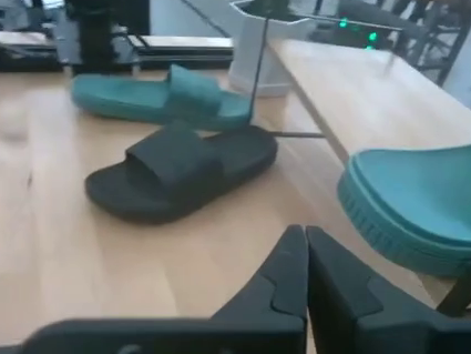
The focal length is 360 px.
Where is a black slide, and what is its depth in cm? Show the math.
Pixel: (181, 168)
Edges: (160, 130), (202, 205)
Size in the image = sqrt((202 - 160)**2 + (205 - 130)**2) = 86 px
True size ~ 9.5 cm
Depth = focal length * true size / size in the image = 360 * 9.5 / 86 = 39.8 cm
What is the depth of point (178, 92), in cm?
50.8
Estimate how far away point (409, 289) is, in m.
0.366
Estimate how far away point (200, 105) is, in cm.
51.9
